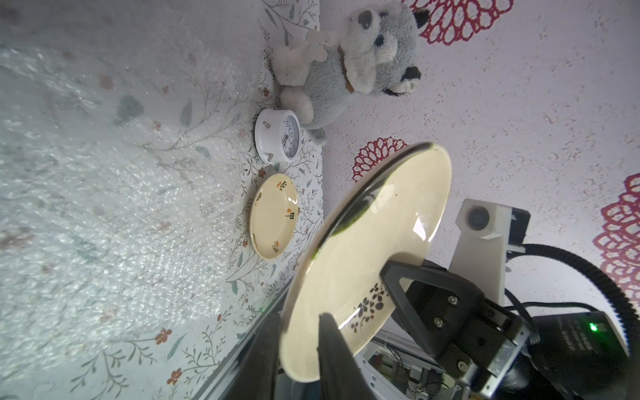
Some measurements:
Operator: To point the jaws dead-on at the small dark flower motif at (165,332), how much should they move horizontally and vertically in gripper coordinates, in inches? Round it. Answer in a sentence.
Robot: Move the gripper 6 inches to the left and 6 inches down.
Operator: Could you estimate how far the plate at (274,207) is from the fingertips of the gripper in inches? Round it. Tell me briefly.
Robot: Roughly 13 inches.
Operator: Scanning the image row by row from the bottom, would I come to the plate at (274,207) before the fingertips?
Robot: No.
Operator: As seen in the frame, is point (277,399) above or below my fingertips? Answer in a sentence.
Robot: Point (277,399) appears below the fingertips in the frame.
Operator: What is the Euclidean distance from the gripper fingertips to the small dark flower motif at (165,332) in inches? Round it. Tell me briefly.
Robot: approx 10 inches
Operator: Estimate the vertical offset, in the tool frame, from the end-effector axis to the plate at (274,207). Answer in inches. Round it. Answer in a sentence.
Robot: The gripper's vertical error to the plate at (274,207), expressed in its own frame, is 5 inches down.
